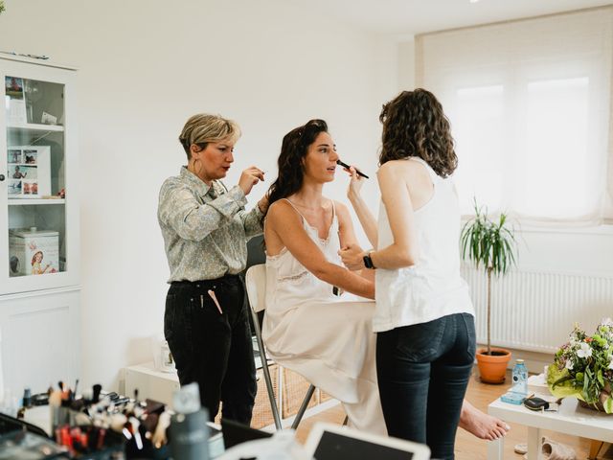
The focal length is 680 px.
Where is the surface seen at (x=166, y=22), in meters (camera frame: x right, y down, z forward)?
(-0.78, -1.16, 3.77)

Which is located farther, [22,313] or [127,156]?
[127,156]

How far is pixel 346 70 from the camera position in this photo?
5.23 metres

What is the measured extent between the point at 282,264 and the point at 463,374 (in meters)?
0.71

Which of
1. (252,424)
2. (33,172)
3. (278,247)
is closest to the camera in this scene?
(278,247)

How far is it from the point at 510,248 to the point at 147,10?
3097mm

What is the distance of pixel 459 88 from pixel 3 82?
3.59 meters

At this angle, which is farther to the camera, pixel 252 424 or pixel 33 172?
pixel 252 424

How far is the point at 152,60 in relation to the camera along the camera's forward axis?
12.2ft

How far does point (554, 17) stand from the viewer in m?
4.83

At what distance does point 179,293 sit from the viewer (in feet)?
7.68

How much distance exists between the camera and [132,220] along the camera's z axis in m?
3.64

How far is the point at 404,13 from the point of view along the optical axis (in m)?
4.92

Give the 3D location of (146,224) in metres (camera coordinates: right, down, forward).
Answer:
(-0.88, -0.03, 3.71)

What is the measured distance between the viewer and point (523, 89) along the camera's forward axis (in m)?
4.98

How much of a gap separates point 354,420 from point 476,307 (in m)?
3.31

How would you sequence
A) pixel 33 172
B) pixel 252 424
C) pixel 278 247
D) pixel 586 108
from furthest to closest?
pixel 586 108 > pixel 252 424 > pixel 33 172 > pixel 278 247

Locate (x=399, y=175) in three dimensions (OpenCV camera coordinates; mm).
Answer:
(266, -154, 1925)

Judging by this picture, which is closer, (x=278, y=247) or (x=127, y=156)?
(x=278, y=247)

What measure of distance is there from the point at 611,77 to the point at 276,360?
3505 millimetres

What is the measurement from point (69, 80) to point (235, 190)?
3.67 ft

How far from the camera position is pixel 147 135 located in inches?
146

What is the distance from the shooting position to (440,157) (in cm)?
204
